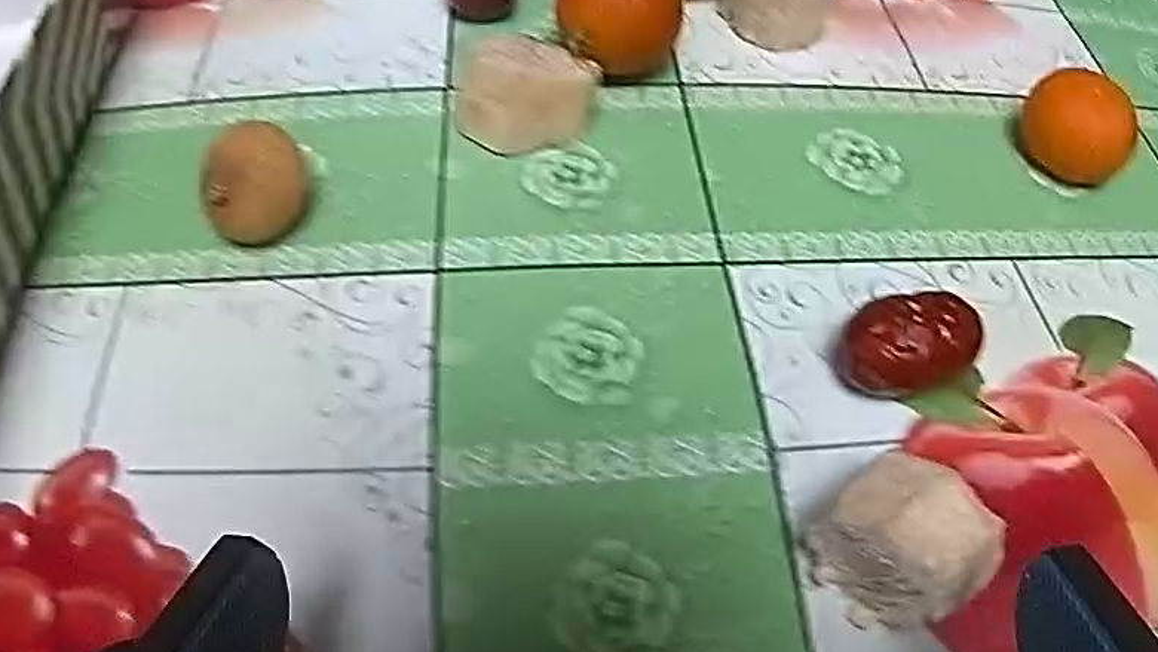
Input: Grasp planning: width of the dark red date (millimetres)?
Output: 18 millimetres.
